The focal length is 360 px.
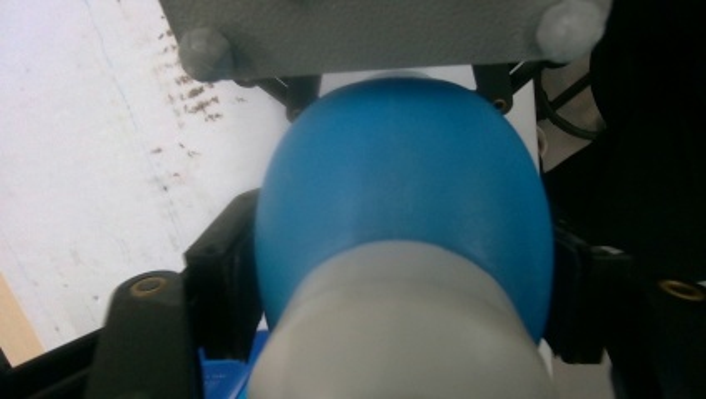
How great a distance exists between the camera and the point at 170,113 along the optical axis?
282 mm

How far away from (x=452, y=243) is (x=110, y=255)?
362 mm

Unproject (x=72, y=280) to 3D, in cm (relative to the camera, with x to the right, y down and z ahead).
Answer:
(-27.2, 7.8, 34.7)

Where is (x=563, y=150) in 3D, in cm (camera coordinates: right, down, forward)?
(46.3, -10.9, 79.1)

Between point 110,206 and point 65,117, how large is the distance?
8.1 centimetres

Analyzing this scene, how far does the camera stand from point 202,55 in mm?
79

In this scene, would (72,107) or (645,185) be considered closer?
(72,107)

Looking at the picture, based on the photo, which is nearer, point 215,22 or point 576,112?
point 215,22

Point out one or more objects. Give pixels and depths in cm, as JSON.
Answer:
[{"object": "grey cap", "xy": [398, 325], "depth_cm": 4.8}]

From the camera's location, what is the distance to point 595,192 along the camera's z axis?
1.322 ft

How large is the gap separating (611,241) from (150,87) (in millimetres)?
473

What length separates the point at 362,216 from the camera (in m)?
0.07

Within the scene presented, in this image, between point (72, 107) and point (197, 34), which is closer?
point (197, 34)

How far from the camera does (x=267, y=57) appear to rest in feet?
0.28

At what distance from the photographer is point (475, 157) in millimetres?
73

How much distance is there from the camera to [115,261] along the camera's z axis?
13.15 inches

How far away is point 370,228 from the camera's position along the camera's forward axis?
0.222 feet

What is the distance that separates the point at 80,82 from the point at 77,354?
0.30 meters
